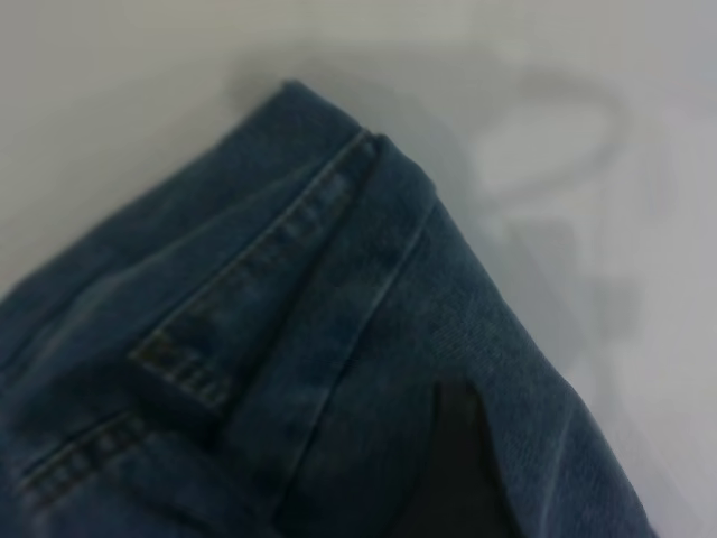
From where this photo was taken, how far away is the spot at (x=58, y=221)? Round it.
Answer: 24 cm.
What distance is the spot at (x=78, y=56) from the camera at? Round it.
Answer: 23 cm.
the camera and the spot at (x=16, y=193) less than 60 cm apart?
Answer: Yes.
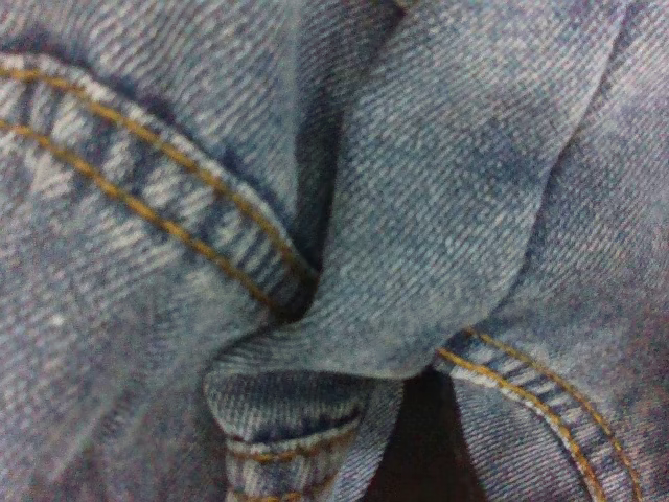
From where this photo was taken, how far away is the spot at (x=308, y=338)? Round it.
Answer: 10 cm.
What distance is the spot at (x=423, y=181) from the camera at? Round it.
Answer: 9 cm.
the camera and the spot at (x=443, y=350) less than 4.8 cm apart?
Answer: No.
